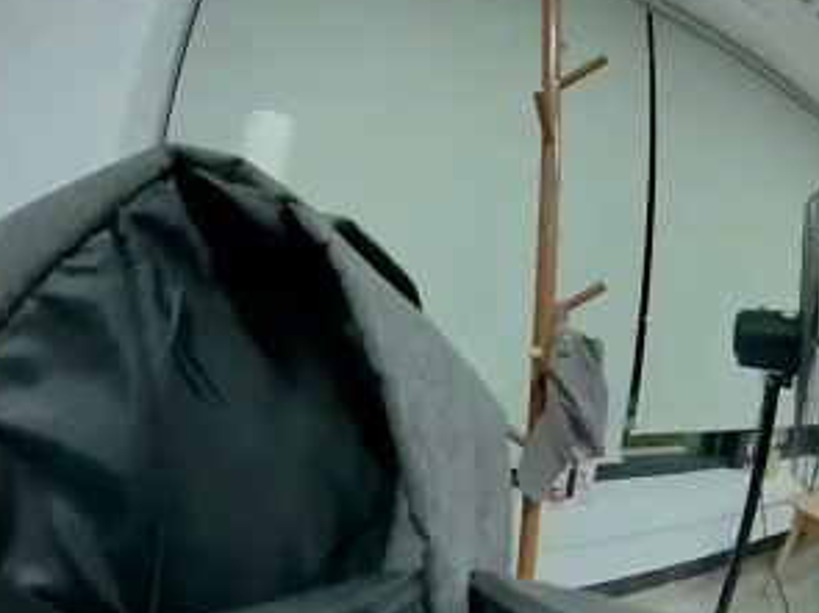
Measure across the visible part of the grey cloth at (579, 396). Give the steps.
Actual size ≈ 25.2 cm
Endpoints: (550, 493), (596, 341)
Apparent size = √((596 - 550)² + (493 - 341)²) = 159 px
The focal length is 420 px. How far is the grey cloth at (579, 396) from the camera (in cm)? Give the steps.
Depth = focal length · actual size / apparent size = 420 · 25.2 / 159 = 66.6 cm
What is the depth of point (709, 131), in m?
1.594
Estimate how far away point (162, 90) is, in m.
0.963
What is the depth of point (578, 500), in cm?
149.5
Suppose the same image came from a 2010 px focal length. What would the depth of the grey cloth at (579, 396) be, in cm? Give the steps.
Depth = focal length · actual size / apparent size = 2010 · 25.2 / 159 = 318.6 cm
